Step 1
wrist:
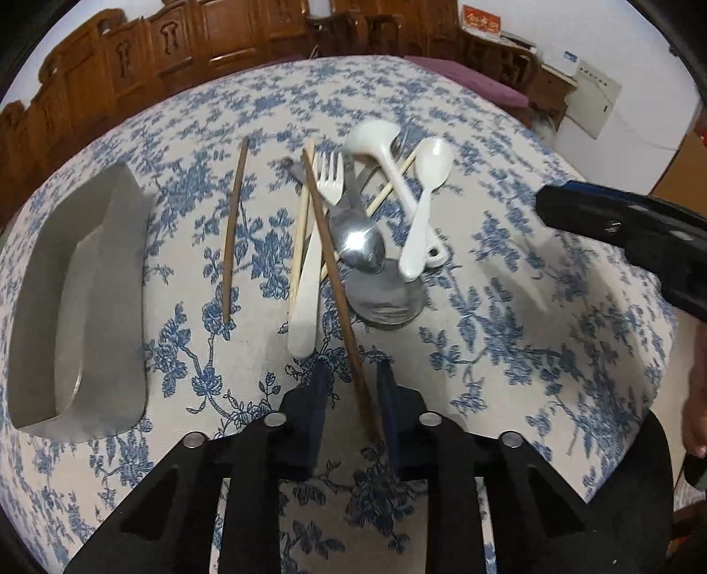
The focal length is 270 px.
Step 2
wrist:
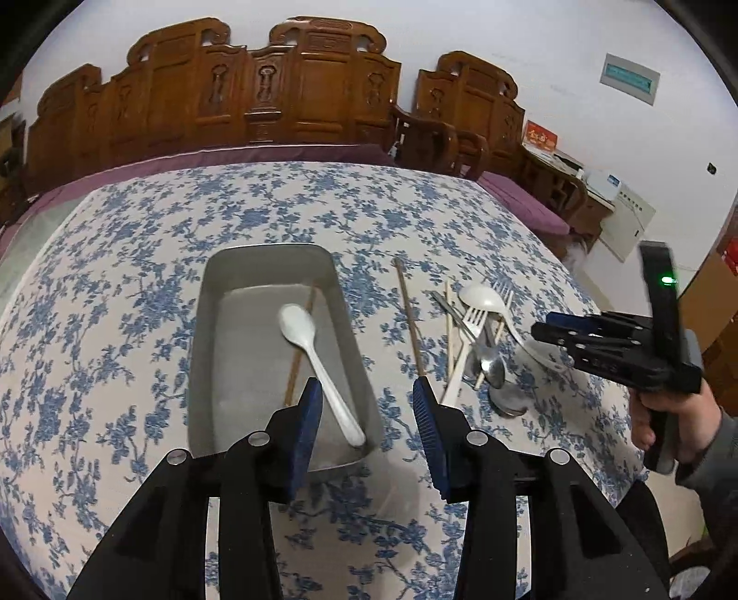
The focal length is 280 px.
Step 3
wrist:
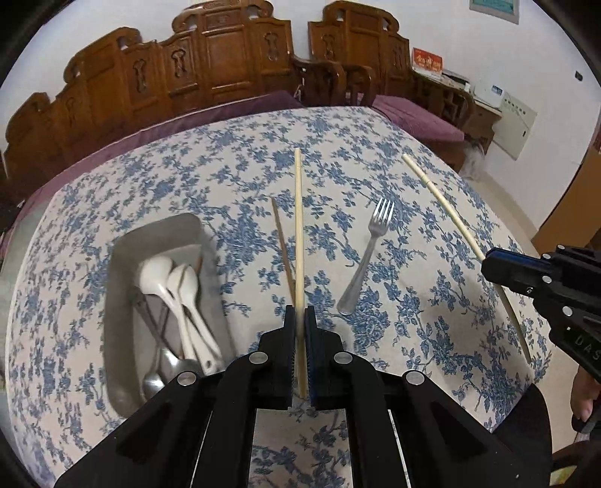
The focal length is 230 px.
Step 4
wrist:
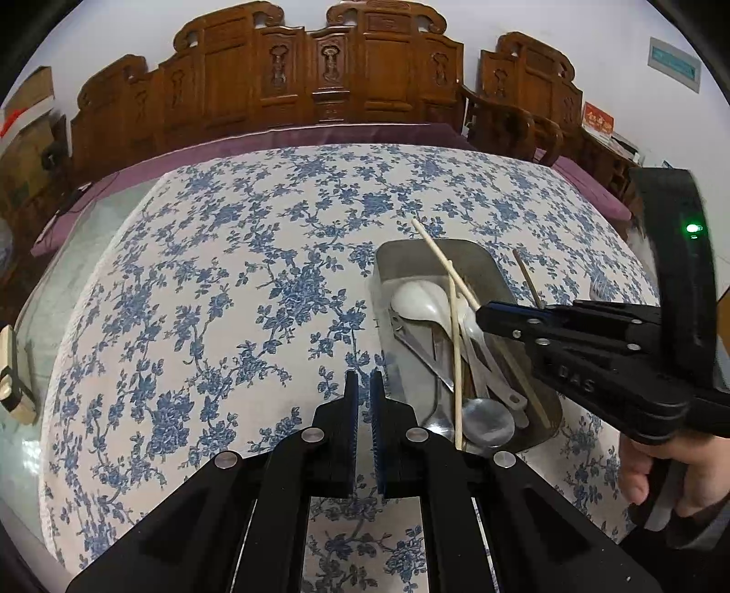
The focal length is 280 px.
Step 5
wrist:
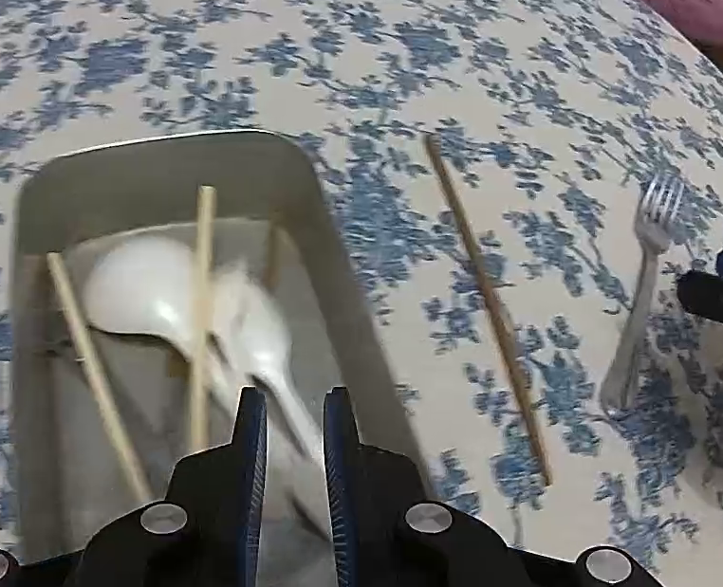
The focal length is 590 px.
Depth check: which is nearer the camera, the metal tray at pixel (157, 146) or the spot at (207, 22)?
That would be the metal tray at pixel (157, 146).

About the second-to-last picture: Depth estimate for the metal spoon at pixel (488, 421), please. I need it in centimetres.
Approximately 19.9 centimetres.

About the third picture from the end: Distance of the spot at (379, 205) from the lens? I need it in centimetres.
I'd estimate 32.9 centimetres.

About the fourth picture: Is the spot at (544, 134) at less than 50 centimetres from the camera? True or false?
false

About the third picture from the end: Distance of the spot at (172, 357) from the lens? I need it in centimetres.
Approximately 19.2 centimetres.

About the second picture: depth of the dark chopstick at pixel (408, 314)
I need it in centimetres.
Maybe 31.1 centimetres.

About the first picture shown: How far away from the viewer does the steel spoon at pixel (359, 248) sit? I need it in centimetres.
16.4 centimetres or so.

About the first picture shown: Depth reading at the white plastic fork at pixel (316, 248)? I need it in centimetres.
The white plastic fork at pixel (316, 248) sits about 15.7 centimetres away.

